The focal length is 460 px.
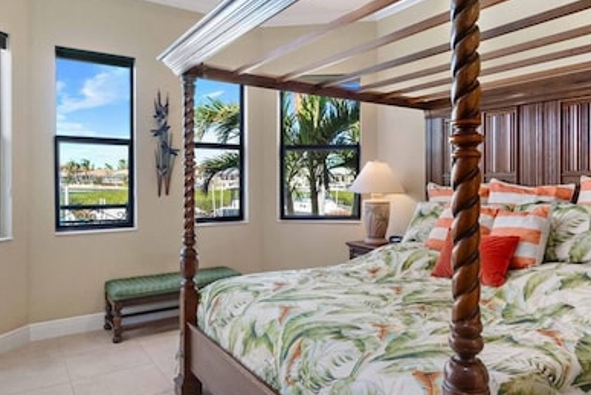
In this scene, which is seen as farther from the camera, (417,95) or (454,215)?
(417,95)

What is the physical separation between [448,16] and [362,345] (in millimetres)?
1255

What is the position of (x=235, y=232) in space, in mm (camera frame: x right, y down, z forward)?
(-569, 348, 4755)

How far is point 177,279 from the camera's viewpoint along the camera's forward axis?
4.05 m

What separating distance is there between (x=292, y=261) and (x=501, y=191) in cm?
245

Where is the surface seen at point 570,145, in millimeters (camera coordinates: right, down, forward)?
(1739, -328, 2747)

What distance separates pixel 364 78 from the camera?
14.5 feet

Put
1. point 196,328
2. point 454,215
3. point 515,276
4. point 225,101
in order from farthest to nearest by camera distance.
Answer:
point 225,101, point 196,328, point 515,276, point 454,215

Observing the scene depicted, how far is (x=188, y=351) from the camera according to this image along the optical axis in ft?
9.27

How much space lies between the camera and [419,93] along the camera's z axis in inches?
151

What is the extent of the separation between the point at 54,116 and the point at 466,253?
385 cm

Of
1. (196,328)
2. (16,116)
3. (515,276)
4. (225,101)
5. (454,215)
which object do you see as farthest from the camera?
(225,101)

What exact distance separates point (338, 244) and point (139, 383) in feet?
7.07

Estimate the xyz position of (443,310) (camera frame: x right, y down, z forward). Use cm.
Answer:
(65, 49, 196)

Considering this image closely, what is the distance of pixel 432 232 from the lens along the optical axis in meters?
2.80

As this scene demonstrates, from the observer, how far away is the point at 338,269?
9.29ft

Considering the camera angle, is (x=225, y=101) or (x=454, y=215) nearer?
(x=454, y=215)

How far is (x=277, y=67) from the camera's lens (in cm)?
469

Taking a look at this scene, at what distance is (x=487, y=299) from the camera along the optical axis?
2.02 m

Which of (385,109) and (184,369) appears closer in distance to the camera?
(184,369)

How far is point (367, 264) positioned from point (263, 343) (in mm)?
999

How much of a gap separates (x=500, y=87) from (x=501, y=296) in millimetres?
1702

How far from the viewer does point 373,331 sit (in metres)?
1.71
